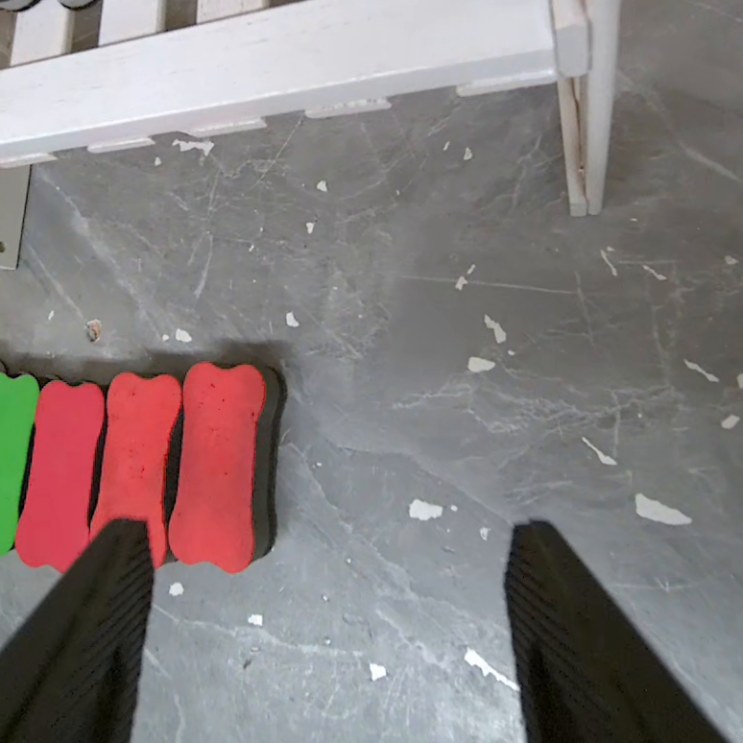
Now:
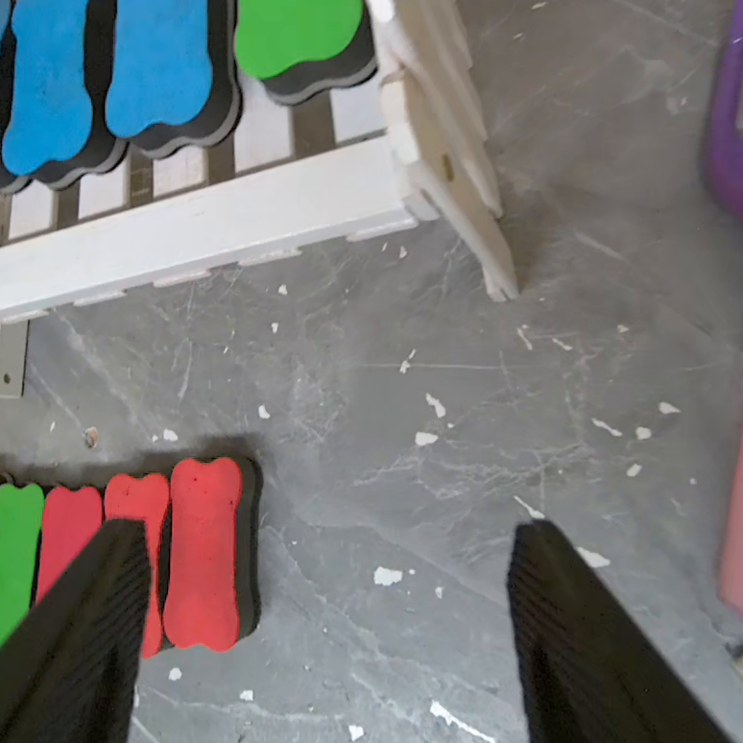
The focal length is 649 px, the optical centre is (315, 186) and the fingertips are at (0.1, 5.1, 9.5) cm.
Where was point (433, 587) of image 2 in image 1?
[478, 527]
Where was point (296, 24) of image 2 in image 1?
out of view
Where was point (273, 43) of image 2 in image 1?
out of view
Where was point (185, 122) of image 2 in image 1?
out of view
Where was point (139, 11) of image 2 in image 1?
out of view
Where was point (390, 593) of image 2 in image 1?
[426, 529]
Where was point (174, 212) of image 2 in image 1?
[225, 39]
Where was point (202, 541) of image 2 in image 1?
[216, 454]
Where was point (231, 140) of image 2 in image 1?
out of view
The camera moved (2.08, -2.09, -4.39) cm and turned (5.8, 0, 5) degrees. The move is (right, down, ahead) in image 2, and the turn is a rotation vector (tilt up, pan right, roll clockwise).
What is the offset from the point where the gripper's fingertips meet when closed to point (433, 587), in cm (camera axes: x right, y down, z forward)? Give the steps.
Same point in image 1: (478, 527)
Lens distortion: small
Without the rotation = (478, 527) rotated by (-5.8, 0, -5) degrees = (522, 599)
Parallax in x = 522 - 433 = 89 px
Pixels from centre = 522 - 315 = 207 px
Depth = (focal length * move right - pixels from centre * move ahead) / parallax = (649 * 2.08 - 207 * (-4.39)) / 89 = (1349.92 - (-908.73)) / 89 = 2258.65 / 89 = 25.4 cm
Right of the camera ~ 4.6 cm
Down from the camera ~ 14.7 cm
Offset = (right, down, depth) - fingertips = (4.6, 14.7, 25.4) - (0.1, 5.1, 9.5) = (4.5, 9.6, 15.9) cm
If I closed now, would that point be between the fingertips? no
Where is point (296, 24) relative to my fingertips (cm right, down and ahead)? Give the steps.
Same point in image 1: out of view, so can't triangulate
Depth ~ 18.0 cm
Right of the camera ~ -0.5 cm
Down from the camera ~ -4.2 cm
Offset = (right, down, depth) - fingertips = (-0.5, -4.2, 18.0) - (0.1, 5.1, 9.5) = (-0.6, -9.3, 8.5) cm
If I closed now, would that point be between the fingertips? no
